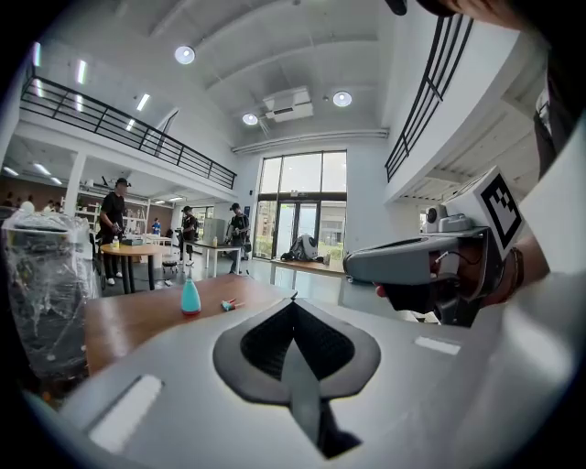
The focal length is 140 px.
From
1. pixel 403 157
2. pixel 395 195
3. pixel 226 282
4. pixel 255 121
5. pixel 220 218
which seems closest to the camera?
pixel 226 282

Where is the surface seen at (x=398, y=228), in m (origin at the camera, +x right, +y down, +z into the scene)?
(3.262, -0.061, 3.640)

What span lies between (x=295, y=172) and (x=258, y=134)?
2.34 m

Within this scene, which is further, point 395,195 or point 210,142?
point 210,142

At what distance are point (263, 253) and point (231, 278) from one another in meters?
4.39

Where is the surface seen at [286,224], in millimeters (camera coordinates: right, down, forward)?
(-227, -211, 5105)

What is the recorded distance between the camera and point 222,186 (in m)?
4.76

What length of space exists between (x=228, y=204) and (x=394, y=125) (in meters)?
6.58

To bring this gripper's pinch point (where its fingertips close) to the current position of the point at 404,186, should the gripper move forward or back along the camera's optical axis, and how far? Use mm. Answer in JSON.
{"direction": "forward", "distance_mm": 2294}

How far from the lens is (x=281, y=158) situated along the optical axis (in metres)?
5.32

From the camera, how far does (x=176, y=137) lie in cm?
299.2

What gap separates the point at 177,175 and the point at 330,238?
16.903 ft

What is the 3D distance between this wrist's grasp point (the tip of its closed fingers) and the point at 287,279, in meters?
3.48

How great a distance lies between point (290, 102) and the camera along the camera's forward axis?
121.76 inches

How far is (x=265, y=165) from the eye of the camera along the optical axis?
5527mm

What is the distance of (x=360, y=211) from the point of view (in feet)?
13.39

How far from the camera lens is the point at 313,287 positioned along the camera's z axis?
2994 millimetres

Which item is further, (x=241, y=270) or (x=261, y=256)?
(x=261, y=256)

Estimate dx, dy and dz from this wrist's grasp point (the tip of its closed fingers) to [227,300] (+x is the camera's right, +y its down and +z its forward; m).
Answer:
(-0.337, 0.305, 0.513)

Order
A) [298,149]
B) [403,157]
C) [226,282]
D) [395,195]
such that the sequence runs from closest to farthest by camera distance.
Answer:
[226,282], [403,157], [395,195], [298,149]

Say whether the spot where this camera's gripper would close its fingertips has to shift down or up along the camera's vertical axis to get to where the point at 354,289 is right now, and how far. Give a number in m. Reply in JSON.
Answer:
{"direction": "down", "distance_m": 1.408}

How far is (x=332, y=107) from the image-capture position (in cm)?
360.0

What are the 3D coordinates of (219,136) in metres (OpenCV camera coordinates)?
(-2.785, -3.618, 4.331)

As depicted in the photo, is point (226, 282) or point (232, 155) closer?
point (226, 282)

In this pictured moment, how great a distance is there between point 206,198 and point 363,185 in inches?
241.78

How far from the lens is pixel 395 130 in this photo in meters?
2.88

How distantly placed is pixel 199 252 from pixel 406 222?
770.2cm
